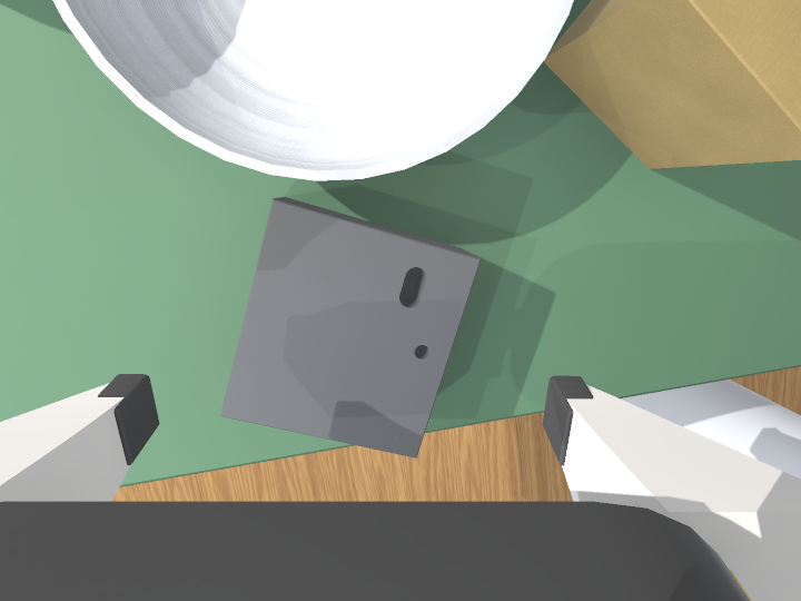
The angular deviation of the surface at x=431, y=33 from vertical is 56°.
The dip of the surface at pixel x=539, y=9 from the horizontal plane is 62°.
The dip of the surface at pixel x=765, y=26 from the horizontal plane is 0°.
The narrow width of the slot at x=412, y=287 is 0.7 centimeters.
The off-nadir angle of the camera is 14°.
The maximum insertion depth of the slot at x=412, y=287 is 1.4 centimeters.
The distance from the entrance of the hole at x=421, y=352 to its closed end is 0.5 centimeters.
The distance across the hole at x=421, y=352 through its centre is 0.5 centimeters.
